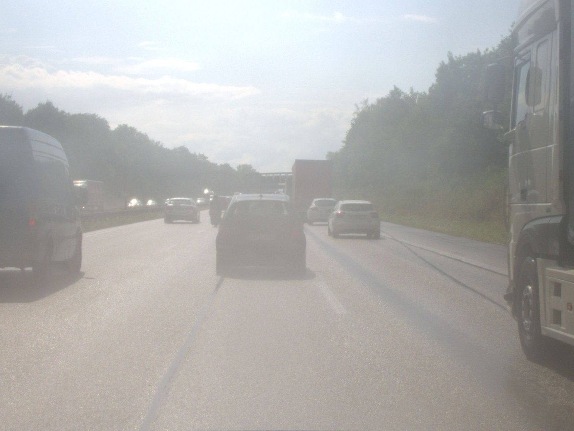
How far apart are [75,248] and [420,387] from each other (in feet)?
44.5

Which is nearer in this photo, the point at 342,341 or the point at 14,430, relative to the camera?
the point at 14,430

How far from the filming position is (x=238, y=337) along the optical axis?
1341 cm

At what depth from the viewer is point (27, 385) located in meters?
9.62

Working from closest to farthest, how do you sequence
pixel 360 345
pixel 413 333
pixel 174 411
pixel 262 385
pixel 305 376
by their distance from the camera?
pixel 174 411 < pixel 262 385 < pixel 305 376 < pixel 360 345 < pixel 413 333

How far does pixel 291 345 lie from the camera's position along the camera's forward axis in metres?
12.5

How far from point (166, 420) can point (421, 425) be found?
171 cm

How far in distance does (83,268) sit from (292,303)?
716 centimetres

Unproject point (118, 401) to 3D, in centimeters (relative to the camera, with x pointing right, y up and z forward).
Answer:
(-123, -136, 902)

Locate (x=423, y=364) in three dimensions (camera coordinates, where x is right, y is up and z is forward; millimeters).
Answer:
(1233, -1326, 11088)

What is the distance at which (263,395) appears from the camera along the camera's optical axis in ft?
30.4

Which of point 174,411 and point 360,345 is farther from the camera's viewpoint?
point 360,345

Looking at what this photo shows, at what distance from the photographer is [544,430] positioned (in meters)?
8.00

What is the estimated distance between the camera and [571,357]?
10.2m

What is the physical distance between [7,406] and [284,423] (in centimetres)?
203

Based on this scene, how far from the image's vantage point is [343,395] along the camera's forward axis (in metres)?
9.36

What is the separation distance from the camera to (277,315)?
15475 mm

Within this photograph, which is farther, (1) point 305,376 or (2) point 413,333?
(2) point 413,333

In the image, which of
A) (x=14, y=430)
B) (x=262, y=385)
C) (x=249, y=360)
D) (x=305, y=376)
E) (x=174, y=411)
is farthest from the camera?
(x=249, y=360)

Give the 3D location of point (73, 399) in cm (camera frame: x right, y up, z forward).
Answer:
(-159, -135, 909)

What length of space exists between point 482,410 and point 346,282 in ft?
41.0

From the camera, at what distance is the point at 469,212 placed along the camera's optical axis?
70.5 meters

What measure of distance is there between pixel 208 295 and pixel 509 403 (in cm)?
976
